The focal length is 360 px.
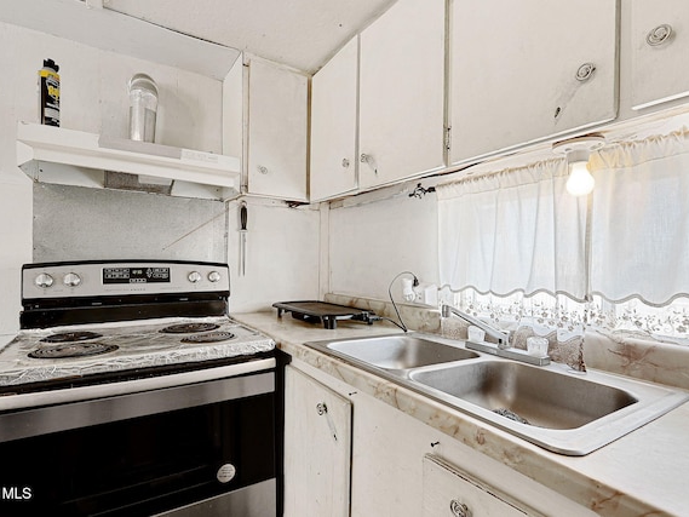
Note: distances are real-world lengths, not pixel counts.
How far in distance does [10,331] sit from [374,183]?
1.58 m

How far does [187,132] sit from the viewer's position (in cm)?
186

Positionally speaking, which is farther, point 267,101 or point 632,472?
point 267,101

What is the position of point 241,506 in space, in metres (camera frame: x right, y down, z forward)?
(-0.37, 0.88, 1.27)

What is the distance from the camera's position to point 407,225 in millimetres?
1662

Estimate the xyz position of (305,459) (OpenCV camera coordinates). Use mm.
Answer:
(-135, 693, 1239)

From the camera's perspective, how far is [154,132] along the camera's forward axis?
5.22ft

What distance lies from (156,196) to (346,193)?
956mm

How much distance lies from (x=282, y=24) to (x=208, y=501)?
72.7 inches

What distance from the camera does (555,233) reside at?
1.14 meters

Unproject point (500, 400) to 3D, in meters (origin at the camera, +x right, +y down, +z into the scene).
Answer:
(0.48, 0.44, 1.14)

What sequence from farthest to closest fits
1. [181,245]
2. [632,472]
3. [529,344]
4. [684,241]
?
[181,245]
[529,344]
[684,241]
[632,472]

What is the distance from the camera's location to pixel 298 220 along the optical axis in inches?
84.9

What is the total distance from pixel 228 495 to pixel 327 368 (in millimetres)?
624

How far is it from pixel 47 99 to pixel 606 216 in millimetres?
1940

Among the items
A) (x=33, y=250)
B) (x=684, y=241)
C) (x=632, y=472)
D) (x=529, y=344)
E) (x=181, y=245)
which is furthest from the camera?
(x=181, y=245)

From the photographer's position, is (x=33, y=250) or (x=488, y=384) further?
(x=33, y=250)

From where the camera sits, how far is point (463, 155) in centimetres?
105

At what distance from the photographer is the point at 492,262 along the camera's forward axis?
1.33 metres

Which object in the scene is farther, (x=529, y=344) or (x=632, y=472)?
(x=529, y=344)

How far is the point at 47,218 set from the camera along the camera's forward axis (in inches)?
59.3

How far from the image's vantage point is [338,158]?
5.28 feet

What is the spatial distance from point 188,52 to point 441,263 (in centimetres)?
154
